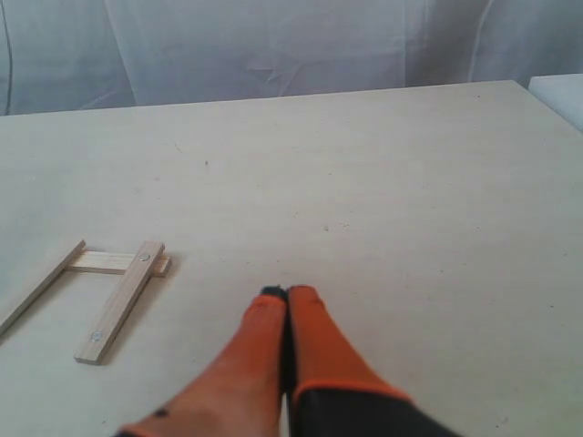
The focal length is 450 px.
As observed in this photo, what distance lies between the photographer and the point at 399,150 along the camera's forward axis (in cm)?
49.6

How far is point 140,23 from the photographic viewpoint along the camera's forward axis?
0.65 metres

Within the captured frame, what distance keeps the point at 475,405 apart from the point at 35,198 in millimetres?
433

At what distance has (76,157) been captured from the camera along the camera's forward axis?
52.5 centimetres

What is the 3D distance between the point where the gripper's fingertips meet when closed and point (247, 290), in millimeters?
228

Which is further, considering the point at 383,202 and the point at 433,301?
the point at 383,202

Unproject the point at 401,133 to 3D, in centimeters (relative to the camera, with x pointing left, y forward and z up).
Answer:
(-13.0, 52.6, 7.8)

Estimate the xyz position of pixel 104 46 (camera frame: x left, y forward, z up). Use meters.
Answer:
(0.274, 0.668, 0.227)

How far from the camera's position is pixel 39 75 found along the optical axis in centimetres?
69.5

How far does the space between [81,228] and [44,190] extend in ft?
0.30

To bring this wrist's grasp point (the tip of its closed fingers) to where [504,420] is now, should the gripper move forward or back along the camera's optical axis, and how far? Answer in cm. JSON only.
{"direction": "forward", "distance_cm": 14.0}

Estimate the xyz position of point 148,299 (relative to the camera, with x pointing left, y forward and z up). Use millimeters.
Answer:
(107, 340, -75)

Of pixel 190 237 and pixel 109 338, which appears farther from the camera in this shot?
pixel 190 237

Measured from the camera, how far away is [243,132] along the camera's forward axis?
552 millimetres

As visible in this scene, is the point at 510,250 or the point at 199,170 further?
the point at 199,170

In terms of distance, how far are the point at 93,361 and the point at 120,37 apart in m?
0.51

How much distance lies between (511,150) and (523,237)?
141mm

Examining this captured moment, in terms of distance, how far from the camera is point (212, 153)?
51.6 cm

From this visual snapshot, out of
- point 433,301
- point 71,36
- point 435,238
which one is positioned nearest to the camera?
point 433,301

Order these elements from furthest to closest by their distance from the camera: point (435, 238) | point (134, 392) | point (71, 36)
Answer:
1. point (71, 36)
2. point (435, 238)
3. point (134, 392)

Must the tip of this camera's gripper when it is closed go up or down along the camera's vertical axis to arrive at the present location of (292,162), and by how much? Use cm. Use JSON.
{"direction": "up", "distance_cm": 7.3}

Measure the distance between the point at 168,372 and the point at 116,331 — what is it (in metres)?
0.05

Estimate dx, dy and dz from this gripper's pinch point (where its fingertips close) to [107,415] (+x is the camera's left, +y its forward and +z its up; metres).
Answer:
(0.107, 0.148, -0.095)

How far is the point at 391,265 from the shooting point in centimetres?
35.6

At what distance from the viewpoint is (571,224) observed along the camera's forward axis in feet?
1.25

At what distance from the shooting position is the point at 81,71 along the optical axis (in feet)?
2.27

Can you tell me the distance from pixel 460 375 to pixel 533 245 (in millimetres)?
144
